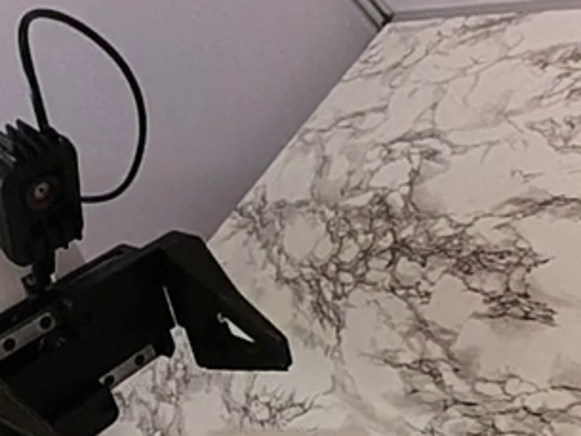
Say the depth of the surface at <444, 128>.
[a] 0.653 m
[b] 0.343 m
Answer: [a]
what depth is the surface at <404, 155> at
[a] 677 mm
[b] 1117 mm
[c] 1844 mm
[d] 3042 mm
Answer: [a]
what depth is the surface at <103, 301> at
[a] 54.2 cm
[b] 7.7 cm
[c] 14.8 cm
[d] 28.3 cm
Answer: [d]
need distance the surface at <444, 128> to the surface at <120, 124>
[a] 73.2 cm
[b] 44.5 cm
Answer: [b]
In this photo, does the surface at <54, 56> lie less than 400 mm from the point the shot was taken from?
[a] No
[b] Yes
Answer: [a]
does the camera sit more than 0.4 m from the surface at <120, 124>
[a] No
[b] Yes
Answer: [b]
